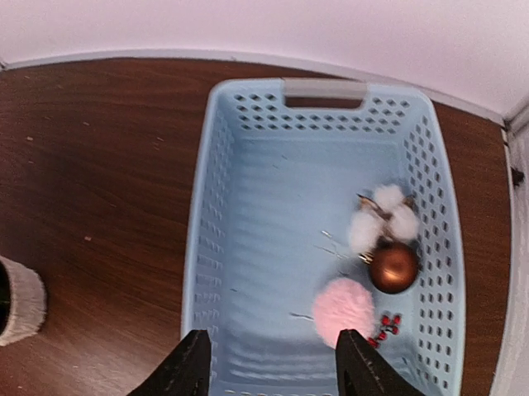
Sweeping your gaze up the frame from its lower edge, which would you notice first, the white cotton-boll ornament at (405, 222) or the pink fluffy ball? the pink fluffy ball
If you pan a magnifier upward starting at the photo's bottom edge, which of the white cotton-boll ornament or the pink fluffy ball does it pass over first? the pink fluffy ball
